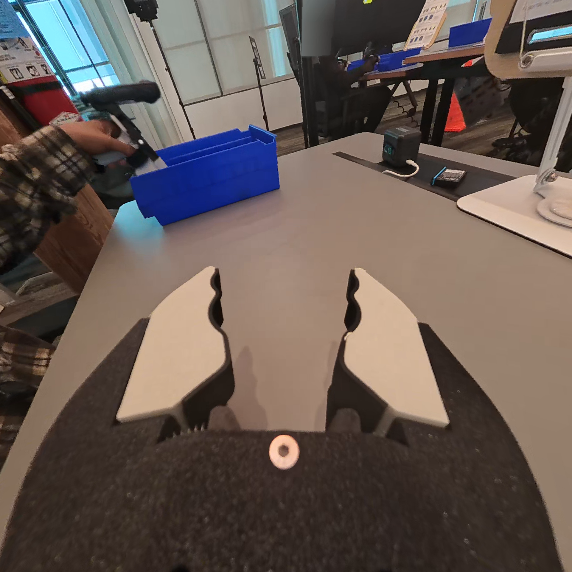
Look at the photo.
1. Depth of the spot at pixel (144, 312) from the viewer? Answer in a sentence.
As far as I can tell, the spot at pixel (144, 312) is 12.1 inches from the camera.
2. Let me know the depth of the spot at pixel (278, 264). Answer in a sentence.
The spot at pixel (278, 264) appears at a camera distance of 13.1 inches.
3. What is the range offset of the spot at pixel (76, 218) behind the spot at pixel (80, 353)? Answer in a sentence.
The front-to-back separation from the spot at pixel (80, 353) back to the spot at pixel (76, 218) is 14.8 inches.
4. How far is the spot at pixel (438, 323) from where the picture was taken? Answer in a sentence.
Relative to the camera, the spot at pixel (438, 323) sits at a depth of 8.7 inches.
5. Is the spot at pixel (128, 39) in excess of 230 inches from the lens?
No.
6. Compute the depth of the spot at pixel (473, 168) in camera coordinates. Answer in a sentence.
The camera sees the spot at pixel (473, 168) at a depth of 17.4 inches.
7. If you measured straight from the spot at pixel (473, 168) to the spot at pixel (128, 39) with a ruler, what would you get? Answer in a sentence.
The segment joining the spot at pixel (473, 168) and the spot at pixel (128, 39) has a length of 191.0 inches.
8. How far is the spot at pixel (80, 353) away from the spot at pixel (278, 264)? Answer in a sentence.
Measured in 3D, the distance from the spot at pixel (80, 353) to the spot at pixel (278, 264) is 10.0 inches.
